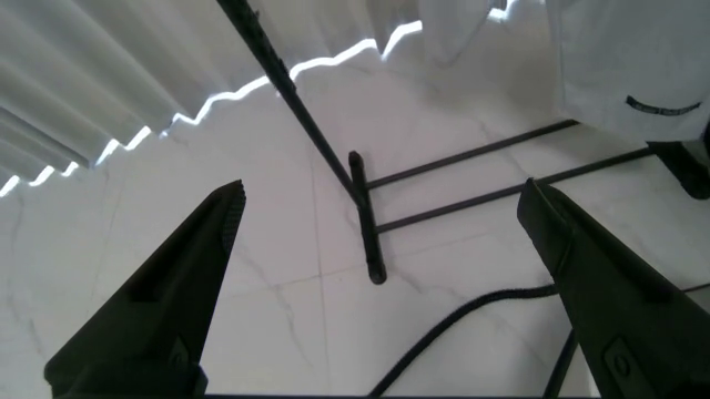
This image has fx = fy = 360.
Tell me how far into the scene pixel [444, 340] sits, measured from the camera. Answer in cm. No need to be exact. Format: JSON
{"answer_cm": 76}
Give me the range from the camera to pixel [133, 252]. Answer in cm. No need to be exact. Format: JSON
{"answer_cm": 118}
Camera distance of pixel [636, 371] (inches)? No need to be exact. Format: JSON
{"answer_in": 5}
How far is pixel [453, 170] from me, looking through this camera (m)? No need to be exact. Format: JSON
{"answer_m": 0.97}
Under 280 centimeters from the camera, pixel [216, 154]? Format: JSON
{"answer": true}
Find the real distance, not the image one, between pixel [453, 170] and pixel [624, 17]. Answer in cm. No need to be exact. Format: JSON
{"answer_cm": 51}
